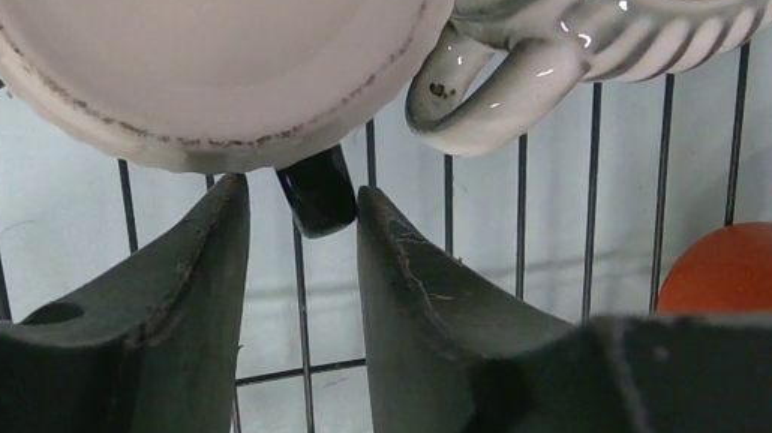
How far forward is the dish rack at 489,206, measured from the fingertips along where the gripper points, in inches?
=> ~2.0 in.
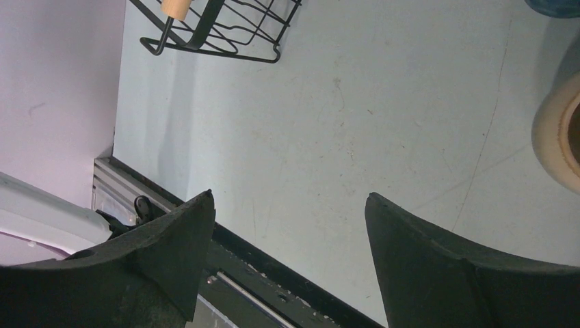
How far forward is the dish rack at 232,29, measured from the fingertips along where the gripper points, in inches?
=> ~14.0 in.
